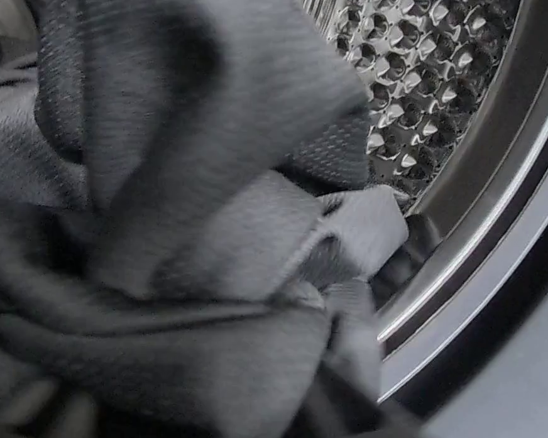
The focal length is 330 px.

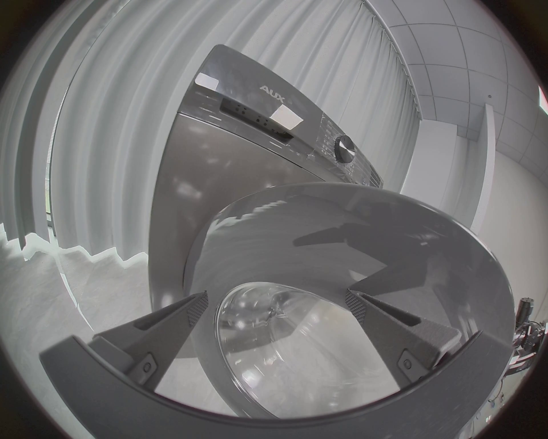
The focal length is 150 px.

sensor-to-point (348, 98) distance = 831 mm
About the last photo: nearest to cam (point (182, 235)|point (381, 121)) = point (182, 235)
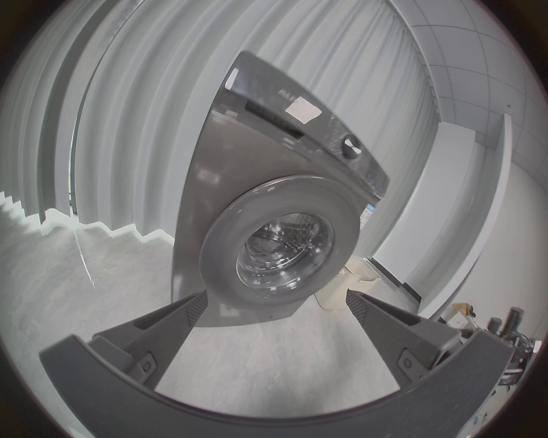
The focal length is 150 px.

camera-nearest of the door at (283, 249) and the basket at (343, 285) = the door
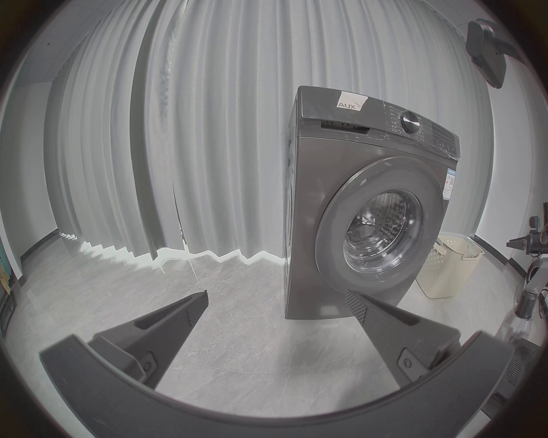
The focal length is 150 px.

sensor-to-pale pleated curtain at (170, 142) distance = 719 mm
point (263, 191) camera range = 888 mm
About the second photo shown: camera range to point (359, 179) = 344 mm
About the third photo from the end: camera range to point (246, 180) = 226 mm
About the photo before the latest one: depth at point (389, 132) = 1047 mm
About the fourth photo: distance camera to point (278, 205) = 915 mm
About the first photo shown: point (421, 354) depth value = 96 mm
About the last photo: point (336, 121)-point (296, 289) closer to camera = point (336, 121)
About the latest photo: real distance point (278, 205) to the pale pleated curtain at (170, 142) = 772 mm
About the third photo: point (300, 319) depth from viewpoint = 749 mm
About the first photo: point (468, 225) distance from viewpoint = 108 mm
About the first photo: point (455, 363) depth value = 94 mm
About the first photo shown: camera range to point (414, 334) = 99 mm
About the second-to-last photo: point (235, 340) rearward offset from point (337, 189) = 133 mm
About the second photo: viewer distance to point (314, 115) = 228 mm
